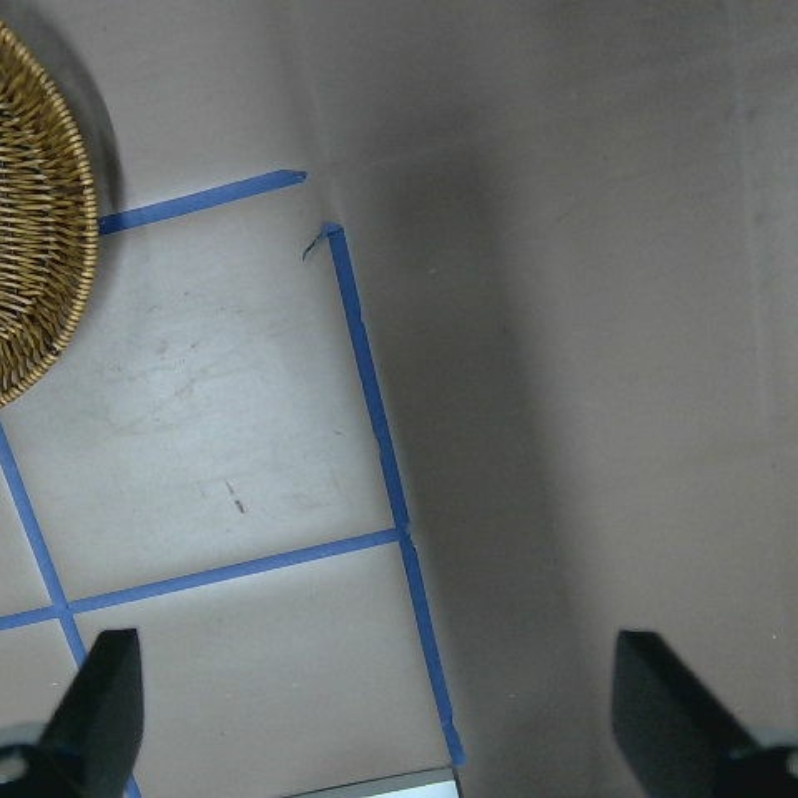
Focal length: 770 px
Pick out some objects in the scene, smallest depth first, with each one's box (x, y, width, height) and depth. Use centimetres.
blue tape: [98, 170, 210, 66], 44.8 cm
blue tape: [71, 529, 330, 84], 50.7 cm

